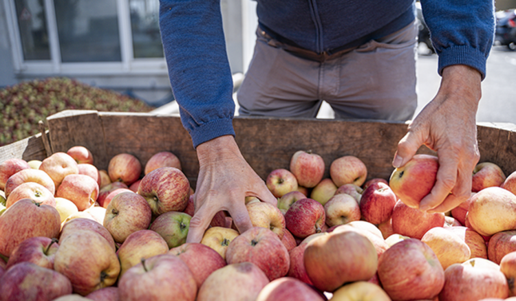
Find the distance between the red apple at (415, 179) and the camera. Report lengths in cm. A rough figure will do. It's 55 cm away.
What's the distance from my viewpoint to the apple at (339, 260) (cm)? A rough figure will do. It's roughly 41 cm from the lens.
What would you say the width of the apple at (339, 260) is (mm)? Maybe 71 mm.
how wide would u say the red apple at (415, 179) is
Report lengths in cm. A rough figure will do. Around 7 cm, I'd say.
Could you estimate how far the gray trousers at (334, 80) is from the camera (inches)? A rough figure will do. Looks like 35 in.
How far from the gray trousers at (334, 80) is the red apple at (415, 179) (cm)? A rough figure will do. I'd say 40 cm.
